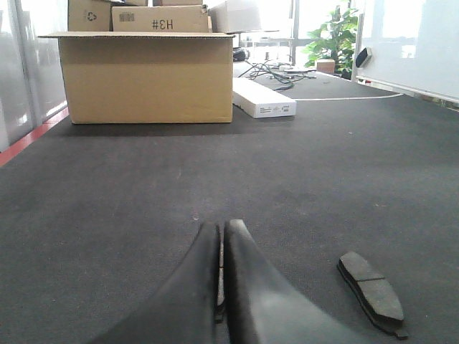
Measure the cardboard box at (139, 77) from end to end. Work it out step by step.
Actual size ≈ 45.0 cm
Edges: (63, 77), (232, 77)
Size in the image = 232 - 63 = 169 px
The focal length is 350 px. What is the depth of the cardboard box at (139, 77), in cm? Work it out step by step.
Depth = focal length × actual size / size in the image = 350 × 45.0 / 169 = 93.2 cm
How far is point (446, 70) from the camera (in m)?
1.26
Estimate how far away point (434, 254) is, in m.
0.43
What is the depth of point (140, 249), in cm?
44.0
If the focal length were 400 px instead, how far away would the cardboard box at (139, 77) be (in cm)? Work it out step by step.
Depth = focal length × actual size / size in the image = 400 × 45.0 / 169 = 106.5 cm
